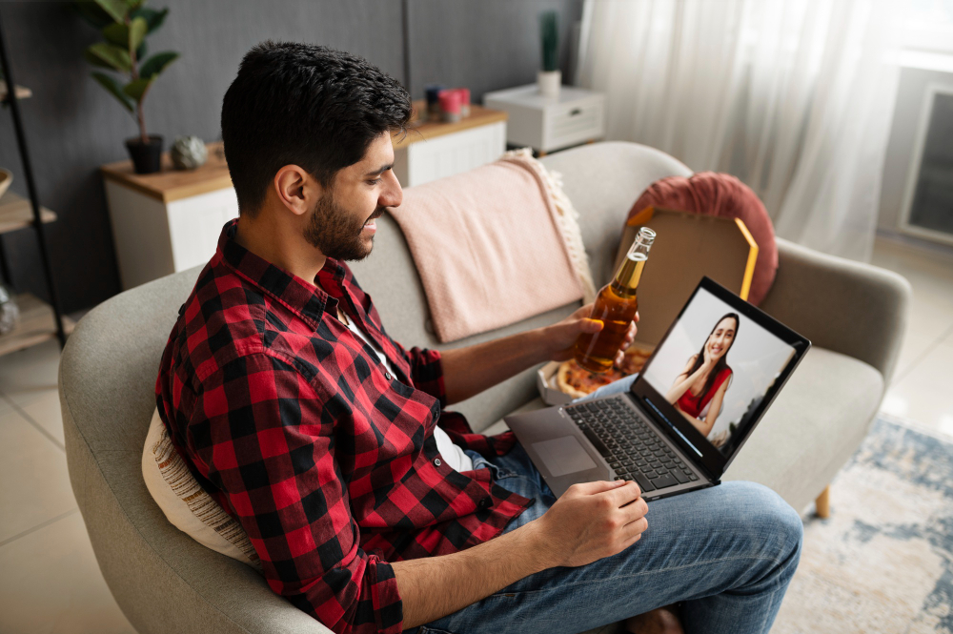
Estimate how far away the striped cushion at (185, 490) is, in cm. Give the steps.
Opposite edges: (150, 423), (260, 570)
True size ≈ 23.2 cm
Apparent size = √((260 − 150)² + (570 − 423)²) = 184 px
Focal length ≈ 720 px
Depth = focal length × true size ÷ apparent size = 720 × 23.2 ÷ 184 = 90.8 cm
